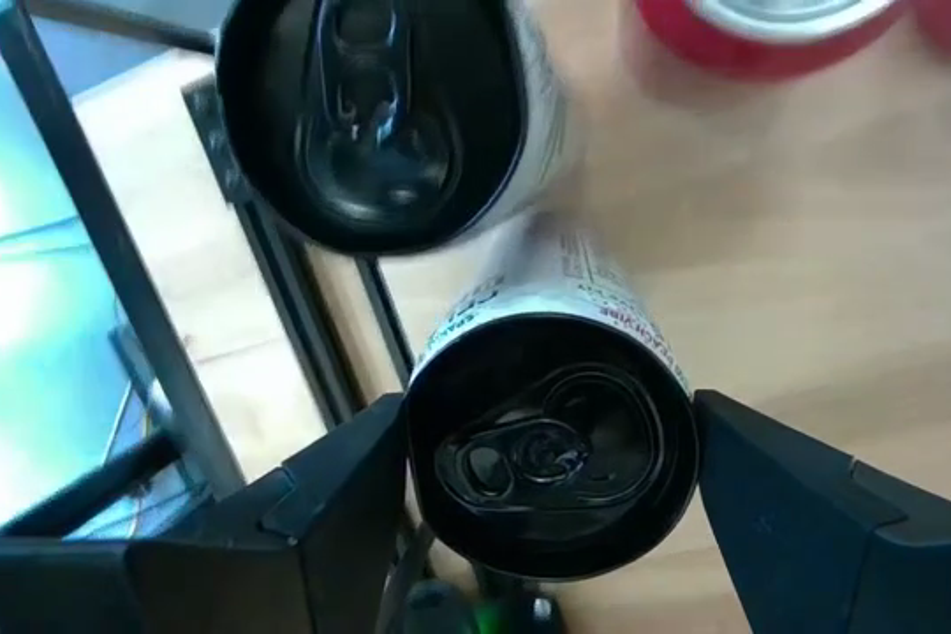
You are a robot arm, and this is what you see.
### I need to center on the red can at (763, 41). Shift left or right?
right

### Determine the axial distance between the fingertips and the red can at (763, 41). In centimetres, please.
2.4 cm

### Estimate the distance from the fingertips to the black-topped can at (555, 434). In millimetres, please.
8 mm

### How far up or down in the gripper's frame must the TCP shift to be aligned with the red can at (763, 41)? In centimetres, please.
6.9 cm up

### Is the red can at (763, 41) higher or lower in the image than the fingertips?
higher

